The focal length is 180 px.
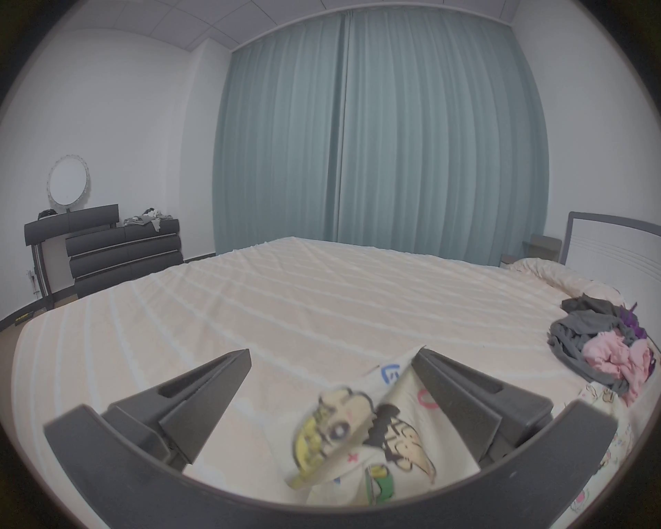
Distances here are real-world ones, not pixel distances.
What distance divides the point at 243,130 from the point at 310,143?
88.8cm

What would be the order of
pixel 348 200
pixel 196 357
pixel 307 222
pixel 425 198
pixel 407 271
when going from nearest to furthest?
1. pixel 196 357
2. pixel 407 271
3. pixel 425 198
4. pixel 348 200
5. pixel 307 222

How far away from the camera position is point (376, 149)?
1171 millimetres

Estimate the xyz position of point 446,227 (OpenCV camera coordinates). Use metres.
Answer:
(0.846, -0.269, 1.142)

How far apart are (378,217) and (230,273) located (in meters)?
1.10

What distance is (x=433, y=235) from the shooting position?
118.6 centimetres

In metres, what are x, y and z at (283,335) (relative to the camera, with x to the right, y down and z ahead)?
(-0.076, 0.117, 0.277)

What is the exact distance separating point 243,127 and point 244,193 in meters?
0.74

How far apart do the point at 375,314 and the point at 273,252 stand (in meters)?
0.59

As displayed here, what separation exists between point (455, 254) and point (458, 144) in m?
0.82

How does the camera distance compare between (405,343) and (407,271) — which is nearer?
(405,343)

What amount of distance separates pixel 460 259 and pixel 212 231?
2596mm

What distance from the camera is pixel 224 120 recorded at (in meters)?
1.56

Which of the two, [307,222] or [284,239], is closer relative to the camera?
[284,239]

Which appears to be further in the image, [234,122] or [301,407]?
[234,122]

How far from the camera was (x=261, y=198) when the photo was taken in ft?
5.29

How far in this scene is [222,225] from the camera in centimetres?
190.4

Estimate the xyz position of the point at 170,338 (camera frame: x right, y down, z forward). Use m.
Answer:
(-0.264, 0.122, 0.222)

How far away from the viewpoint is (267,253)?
77.9 centimetres

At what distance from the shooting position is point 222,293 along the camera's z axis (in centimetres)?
39.5

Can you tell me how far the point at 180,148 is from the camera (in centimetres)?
134.1

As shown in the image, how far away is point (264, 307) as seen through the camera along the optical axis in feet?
1.16

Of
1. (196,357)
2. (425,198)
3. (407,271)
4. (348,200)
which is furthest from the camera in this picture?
(348,200)
